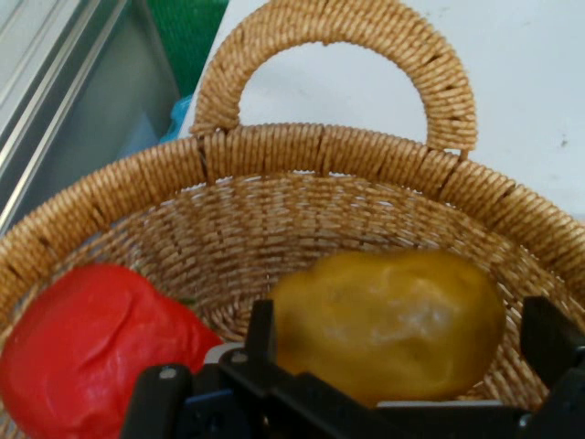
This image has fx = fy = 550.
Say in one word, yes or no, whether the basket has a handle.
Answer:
Yes
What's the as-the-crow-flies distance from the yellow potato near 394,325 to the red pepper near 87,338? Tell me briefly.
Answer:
Around 4.0 inches, point to point.
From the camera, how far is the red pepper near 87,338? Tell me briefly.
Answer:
Somewhere near 7.1 inches.
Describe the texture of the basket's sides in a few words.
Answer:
Woven, rope-like strands
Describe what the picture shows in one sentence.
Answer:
A black gripper reaches into a woven basket holding a shiny red object that looks like a pepper and a yellowish-brown, potato-like object.
